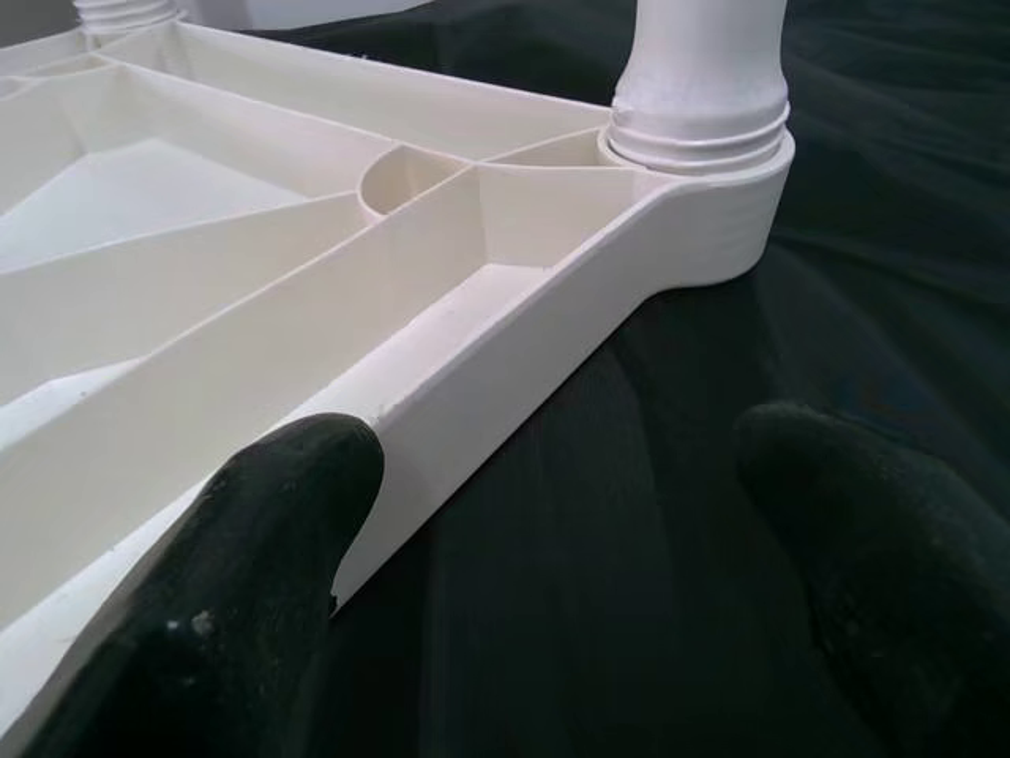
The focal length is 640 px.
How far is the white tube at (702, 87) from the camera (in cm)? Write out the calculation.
True span ≈ 4.3 cm
Endpoints: (617, 87), (786, 87)
Span in pixels = 786 − 617 = 169 px
Distance from the camera = focal length × true span ÷ span in pixels = 640 × 4.3 ÷ 169 = 16.3 cm
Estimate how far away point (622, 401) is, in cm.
16.3
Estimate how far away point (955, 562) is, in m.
0.060
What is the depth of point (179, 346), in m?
0.126
